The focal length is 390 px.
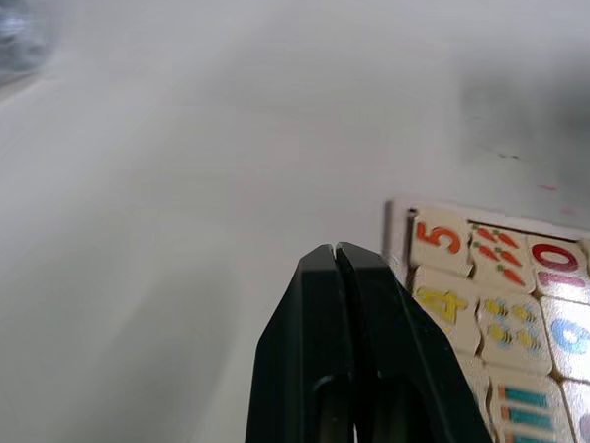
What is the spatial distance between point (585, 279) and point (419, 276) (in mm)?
79

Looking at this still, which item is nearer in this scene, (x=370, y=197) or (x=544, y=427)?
(x=544, y=427)

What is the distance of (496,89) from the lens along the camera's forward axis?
28.5 centimetres

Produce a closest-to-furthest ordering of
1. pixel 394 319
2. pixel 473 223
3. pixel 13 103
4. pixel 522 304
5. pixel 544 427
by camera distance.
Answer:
pixel 394 319, pixel 544 427, pixel 522 304, pixel 473 223, pixel 13 103

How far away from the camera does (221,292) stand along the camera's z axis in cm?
16.2

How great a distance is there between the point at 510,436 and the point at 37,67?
30.2 centimetres

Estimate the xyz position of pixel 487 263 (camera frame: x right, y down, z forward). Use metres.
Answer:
(0.090, 0.019, 0.179)

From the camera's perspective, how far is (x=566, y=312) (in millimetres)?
164

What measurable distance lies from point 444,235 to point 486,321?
1.83 inches

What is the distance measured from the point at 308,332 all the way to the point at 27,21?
0.261 m

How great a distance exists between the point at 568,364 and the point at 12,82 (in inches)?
13.36

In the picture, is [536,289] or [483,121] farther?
[483,121]

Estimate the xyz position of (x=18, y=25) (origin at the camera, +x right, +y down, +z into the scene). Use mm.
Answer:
(-158, -112, 218)

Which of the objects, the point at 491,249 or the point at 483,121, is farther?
the point at 483,121

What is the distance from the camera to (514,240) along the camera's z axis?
0.619ft

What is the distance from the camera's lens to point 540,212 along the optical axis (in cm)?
20.6

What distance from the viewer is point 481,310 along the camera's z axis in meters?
0.162

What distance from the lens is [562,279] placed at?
0.174 metres

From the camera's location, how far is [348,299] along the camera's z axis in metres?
0.073

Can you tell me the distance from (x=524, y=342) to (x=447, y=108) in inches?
6.66

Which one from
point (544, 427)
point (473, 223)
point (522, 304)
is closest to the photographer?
point (544, 427)

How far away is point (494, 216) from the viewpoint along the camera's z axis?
20.0cm

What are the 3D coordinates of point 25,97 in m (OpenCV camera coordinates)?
(-0.169, -0.078, 0.241)
